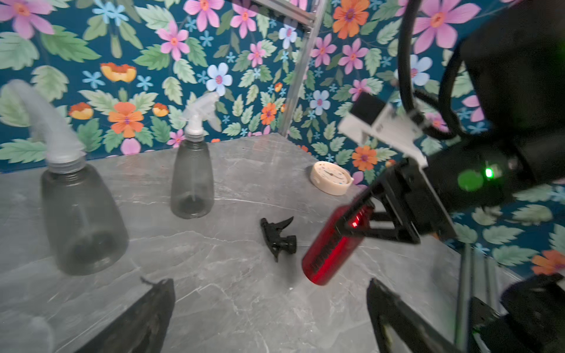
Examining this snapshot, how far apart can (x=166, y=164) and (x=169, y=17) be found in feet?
1.026

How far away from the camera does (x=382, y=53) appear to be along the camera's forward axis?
0.579m

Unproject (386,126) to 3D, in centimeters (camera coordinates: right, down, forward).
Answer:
(10.8, -4.5, 18.7)

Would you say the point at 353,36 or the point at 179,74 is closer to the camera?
the point at 179,74

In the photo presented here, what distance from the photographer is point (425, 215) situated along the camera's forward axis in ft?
0.535

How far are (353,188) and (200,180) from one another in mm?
509

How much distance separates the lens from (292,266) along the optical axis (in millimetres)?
367

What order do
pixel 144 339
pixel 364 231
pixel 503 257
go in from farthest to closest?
1. pixel 503 257
2. pixel 364 231
3. pixel 144 339

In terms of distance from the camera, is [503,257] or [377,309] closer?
[377,309]

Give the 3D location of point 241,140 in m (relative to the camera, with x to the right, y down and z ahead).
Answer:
(-0.117, -0.128, 0.726)

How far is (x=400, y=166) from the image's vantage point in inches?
7.23

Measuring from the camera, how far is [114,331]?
0.061m

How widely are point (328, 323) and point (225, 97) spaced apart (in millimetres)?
611

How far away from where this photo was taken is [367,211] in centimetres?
21.1

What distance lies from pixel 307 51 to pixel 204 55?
0.389 meters

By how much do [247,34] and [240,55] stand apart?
5.5cm

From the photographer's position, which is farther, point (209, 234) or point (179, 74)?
point (179, 74)

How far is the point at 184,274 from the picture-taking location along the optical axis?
304 mm

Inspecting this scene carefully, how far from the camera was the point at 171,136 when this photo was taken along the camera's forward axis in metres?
0.581

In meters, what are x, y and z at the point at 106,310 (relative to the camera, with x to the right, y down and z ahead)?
(-0.207, 0.155, 0.245)

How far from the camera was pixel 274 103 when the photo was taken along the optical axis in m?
0.796

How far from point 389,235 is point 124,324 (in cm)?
20.2

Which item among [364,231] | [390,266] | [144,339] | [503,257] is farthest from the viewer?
[503,257]
